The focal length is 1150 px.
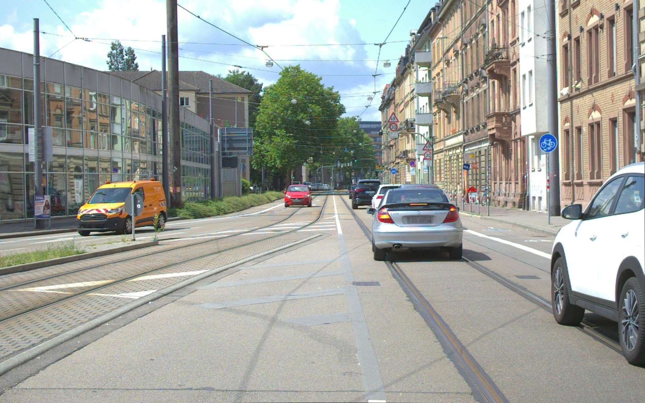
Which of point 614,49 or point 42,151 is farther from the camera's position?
point 42,151

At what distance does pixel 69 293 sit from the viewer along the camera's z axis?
52.0 feet

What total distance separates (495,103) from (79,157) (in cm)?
2747

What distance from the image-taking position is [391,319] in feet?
41.2

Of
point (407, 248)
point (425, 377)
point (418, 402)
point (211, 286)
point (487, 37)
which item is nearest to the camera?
point (418, 402)

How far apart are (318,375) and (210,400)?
3.88 ft

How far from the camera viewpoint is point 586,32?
42.9 m

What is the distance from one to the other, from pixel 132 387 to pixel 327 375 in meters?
1.52

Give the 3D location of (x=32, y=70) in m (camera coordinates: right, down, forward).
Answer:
(-12.05, -5.29, 48.25)

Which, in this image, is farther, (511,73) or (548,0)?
(511,73)

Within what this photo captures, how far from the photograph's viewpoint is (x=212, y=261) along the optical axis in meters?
21.7

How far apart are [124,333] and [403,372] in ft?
11.3

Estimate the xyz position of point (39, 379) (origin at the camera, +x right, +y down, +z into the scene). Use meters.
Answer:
(-2.15, 1.38, 8.80)

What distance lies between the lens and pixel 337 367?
9.38m

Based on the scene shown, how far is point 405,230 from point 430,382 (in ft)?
41.0

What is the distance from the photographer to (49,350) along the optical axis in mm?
10042

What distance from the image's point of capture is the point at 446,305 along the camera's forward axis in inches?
547

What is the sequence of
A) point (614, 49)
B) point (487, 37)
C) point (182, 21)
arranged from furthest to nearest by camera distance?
point (487, 37)
point (182, 21)
point (614, 49)

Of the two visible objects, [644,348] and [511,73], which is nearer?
[644,348]

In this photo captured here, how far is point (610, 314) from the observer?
10.3 meters

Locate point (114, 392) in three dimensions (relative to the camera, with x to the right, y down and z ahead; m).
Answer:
(-1.47, 1.38, 8.22)

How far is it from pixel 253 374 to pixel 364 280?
8.39m

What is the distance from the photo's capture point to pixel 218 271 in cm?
1856
